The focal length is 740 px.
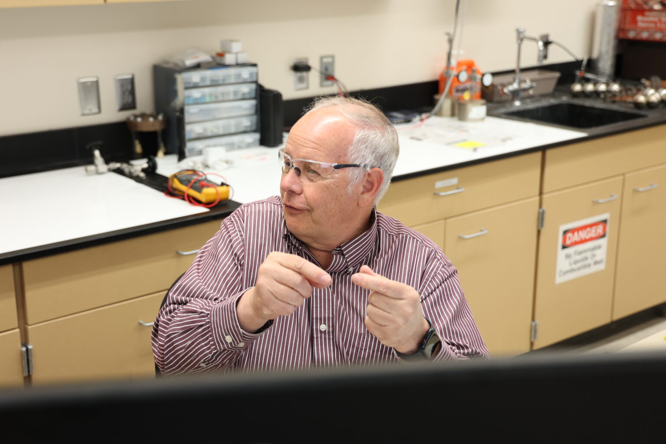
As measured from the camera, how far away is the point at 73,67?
2570 millimetres

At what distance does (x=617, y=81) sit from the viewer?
13.3 ft

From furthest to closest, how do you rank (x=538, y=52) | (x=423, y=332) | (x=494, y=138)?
(x=538, y=52), (x=494, y=138), (x=423, y=332)

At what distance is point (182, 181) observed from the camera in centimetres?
226

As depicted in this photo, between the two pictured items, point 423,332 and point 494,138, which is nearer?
point 423,332

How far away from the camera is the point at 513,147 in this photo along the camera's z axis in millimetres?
2885

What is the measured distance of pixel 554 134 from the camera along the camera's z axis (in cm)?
307

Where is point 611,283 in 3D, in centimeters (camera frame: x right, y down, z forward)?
(128, 28, 339)

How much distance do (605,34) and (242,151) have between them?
7.72 feet

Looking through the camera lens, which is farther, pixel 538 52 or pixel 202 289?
pixel 538 52

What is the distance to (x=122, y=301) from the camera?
205cm

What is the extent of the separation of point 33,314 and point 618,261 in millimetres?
2535

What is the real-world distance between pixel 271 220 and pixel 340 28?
1816 millimetres

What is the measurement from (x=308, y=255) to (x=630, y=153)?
2178mm

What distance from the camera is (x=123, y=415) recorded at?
42 cm

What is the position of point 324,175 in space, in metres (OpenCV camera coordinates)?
(-0.02, -0.10, 1.52)

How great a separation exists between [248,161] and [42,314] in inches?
39.2

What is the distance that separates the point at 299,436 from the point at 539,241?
9.04ft

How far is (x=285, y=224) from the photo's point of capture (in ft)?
5.28

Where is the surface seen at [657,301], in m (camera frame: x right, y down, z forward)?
(1.61, 0.40, 3.66)

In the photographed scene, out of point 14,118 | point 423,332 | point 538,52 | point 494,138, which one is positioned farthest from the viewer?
point 538,52

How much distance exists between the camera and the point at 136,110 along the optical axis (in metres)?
2.75

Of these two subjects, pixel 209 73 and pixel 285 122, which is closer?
pixel 209 73
